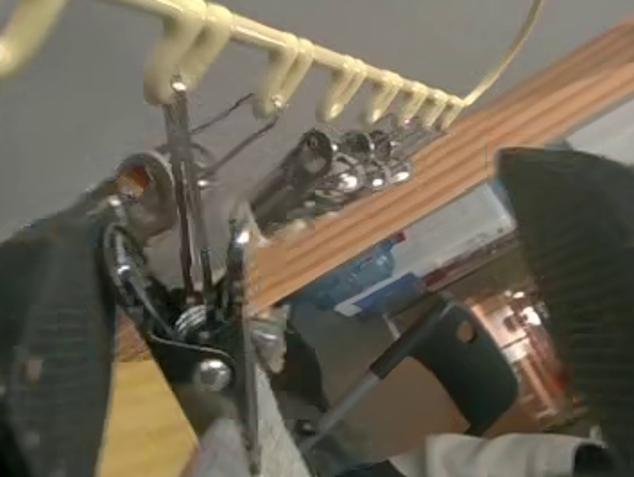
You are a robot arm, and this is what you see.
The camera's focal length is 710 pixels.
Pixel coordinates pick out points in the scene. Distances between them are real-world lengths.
Can you measure the spot at (31, 294) to the spot at (531, 257)? Reply in plain English.
Answer: Just about 6.7 cm.
Which one is farther, camera-wise: the spot at (278, 273) or the spot at (574, 246)? Reply in plain English.
Answer: My answer is the spot at (278, 273).
What distance is the spot at (212, 329) from the camera at? Reply in plain English.
Answer: Around 11.0 cm.
The spot at (31, 294) — depth? Reply in plain English.
Answer: About 8.0 cm from the camera.
Need depth of the spot at (110, 339) from the camera. Reply in plain English.
Answer: It's roughly 9.6 cm from the lens.
Tell me the distance between the spot at (120, 280) and the spot at (574, 246). Reply in plain English.
Answer: Roughly 6.0 cm.
